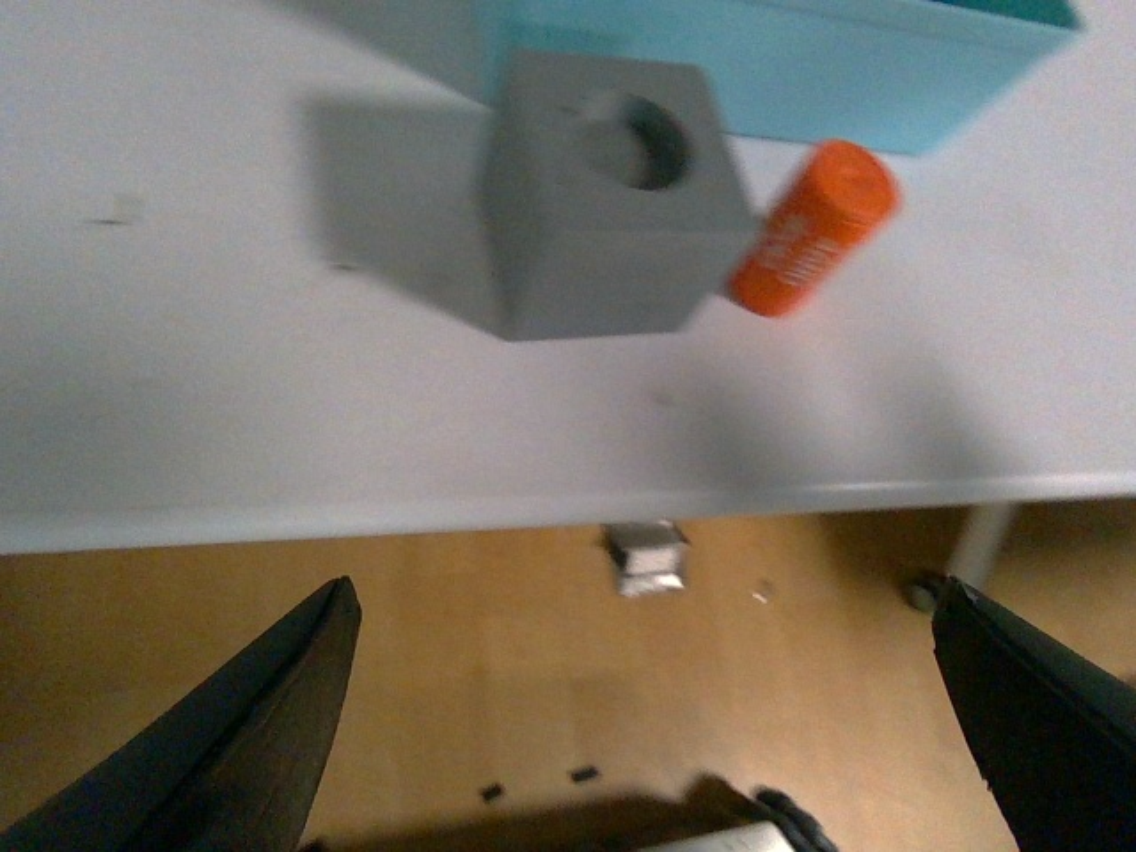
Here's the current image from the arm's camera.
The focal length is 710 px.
1. Suppose the round-recessed cube at [604, 215] slid a tiny bit right within the picture. Would its on-screen distance from the cylinder at [812, 229] grow?
(1) no
(2) yes
1
2. After rotating the picture half a turn, is the round-recessed cube at [604, 215] on the right or left of the cylinder at [812, 229]?
(1) left
(2) right
2
